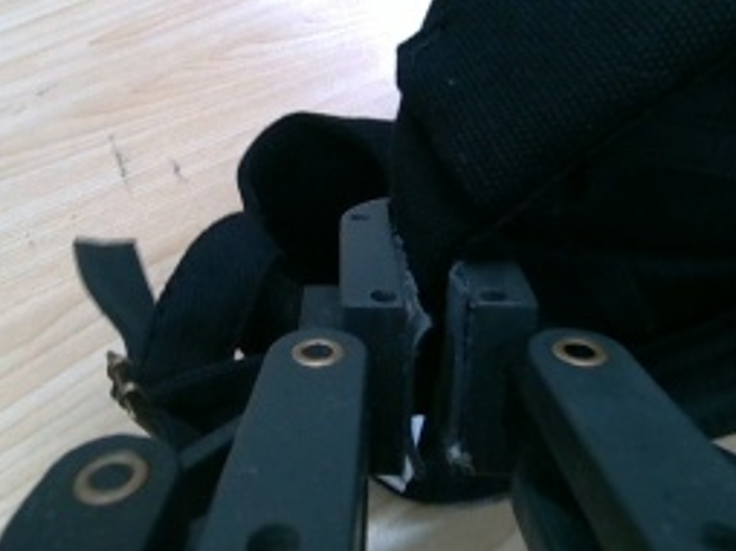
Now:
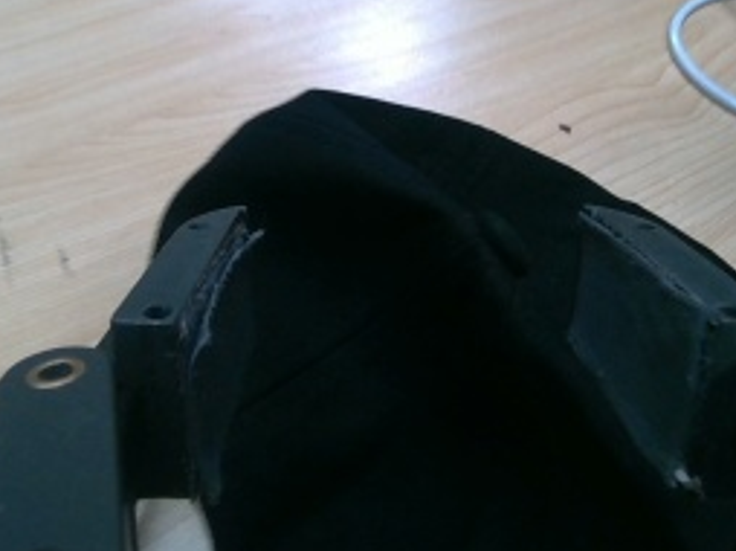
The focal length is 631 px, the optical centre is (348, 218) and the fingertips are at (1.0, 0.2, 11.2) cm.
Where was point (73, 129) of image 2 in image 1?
[173, 57]
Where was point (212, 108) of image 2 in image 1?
[303, 32]
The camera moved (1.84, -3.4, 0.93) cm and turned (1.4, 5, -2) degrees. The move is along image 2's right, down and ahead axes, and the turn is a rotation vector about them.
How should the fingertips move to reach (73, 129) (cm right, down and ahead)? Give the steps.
Same point in image 1: (173, 57)
Lens distortion: small
Corrected for the turn = (173, 57) rotated by (-1.4, -5, 2) degrees = (119, 62)
Shift in y = 62 - 129 = -67 px
Pixels from centre = 62 - 218 = -156 px
Depth = (focal length * move down - pixels from centre * move ahead) / shift = (631 * (-3.4) - (-156) * 0.93) / (-67) = (-2145.4 - (-145.08)) / (-67) = -2000.32 / (-67) = 29.9 cm
Right of the camera = (x - centre x) * depth / focal length = (73 - 348) * 29.9 / 631 = -13.0 cm
Down from the camera = (y - centre y) * depth / focal length = (129 - 218) * 29.9 / 631 = -4.2 cm
Offset = (right, down, depth) - fingertips = (-13.0, -4.2, 29.9) - (1.0, 0.2, 11.2) = (-14.0, -4.4, 18.7) cm
Between the fingers? no
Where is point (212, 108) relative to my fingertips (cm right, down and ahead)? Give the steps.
Same point in image 1: (303, 32)
Lens distortion: small
Corrected for the turn = (303, 32) rotated by (-1.4, -5, 2) degrees = (254, 45)
Shift in y = 45 - 108 = -63 px
Pixels from centre = 45 - 218 = -173 px
Depth = (focal length * move down - pixels from centre * move ahead) / shift = (631 * (-3.4) - (-173) * 0.93) / (-63) = (-2145.4 - (-160.89)) / (-63) = -1984.51 / (-63) = 31.5 cm
Right of the camera = (x - centre x) * depth / focal length = (212 - 348) * 31.5 / 631 = -6.8 cm
Down from the camera = (y - centre y) * depth / focal length = (108 - 218) * 31.5 / 631 = -5.5 cm
Offset = (right, down, depth) - fingertips = (-6.8, -5.5, 31.5) - (1.0, 0.2, 11.2) = (-7.8, -5.7, 20.3) cm
Between the fingers? no
